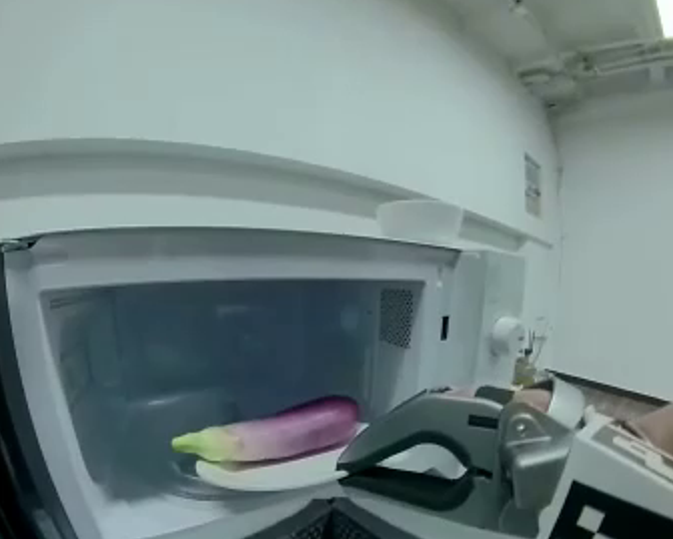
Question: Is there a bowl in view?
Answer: Yes, a white one.

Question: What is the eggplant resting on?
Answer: A white plate

Question: The plate near column 259, row 473 is how far from the eggplant near column 281, row 429?
Answer: 1.5 in.

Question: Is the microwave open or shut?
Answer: The microwave is open.

